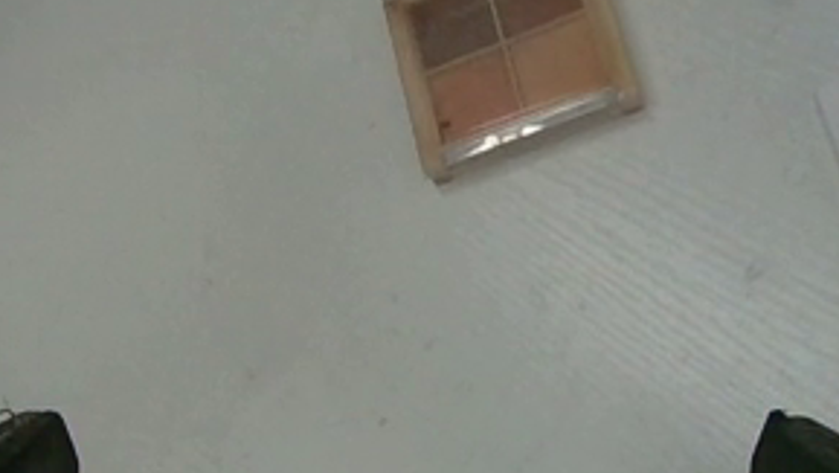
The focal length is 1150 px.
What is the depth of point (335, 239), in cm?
35.8
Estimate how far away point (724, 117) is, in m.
0.322
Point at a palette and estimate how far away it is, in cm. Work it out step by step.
Position in the image: (509, 39)
Opposite edges: (405, 86), (612, 9)
Apparent span = sqrt((612 - 405)^2 + (86 - 9)^2) = 221 px
Actual span: about 6.7 cm
Depth = focal length * actual span / apparent span = 1150 * 6.7 / 221 = 34.9 cm
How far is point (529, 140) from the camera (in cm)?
33.8
